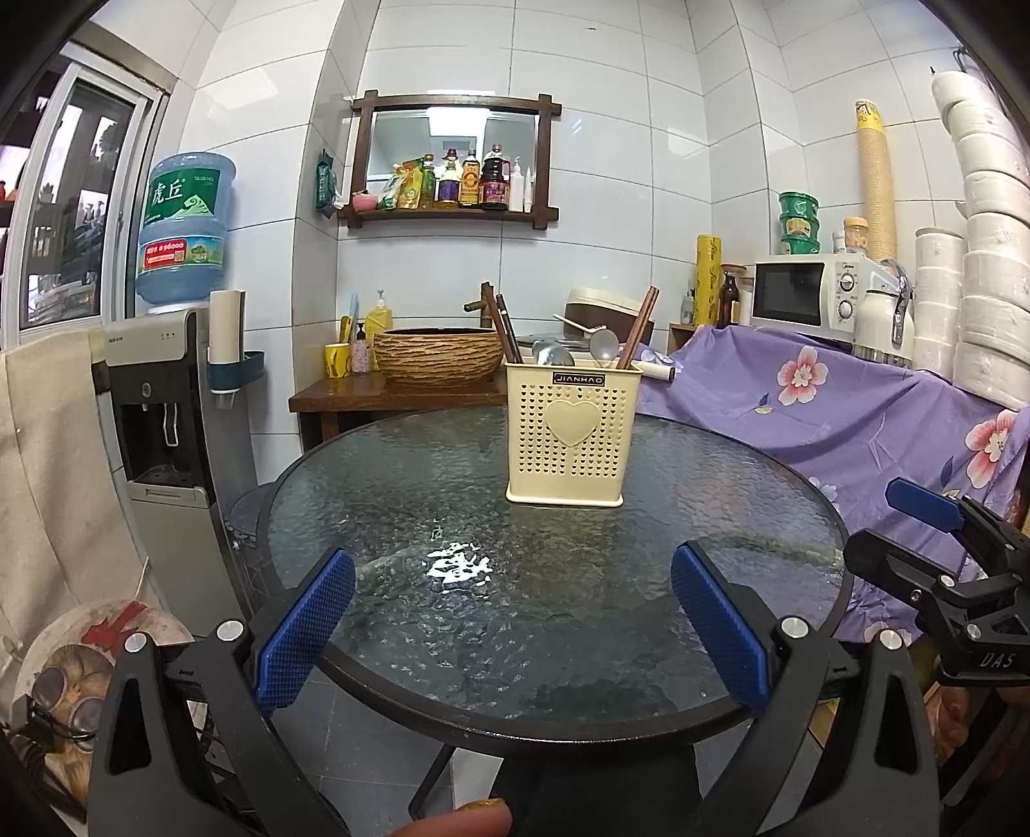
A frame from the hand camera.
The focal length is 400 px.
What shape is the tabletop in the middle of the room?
The tabletop is round.
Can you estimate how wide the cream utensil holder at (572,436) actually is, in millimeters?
132 mm, roughly.
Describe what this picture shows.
A gripper with blue pads reaches toward a glass table holding a cream basket of utensils, in a tiled room with a water dispenser, a microwave and a mirror with bottles on its shelf.
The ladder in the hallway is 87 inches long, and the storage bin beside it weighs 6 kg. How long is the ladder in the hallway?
87 inches
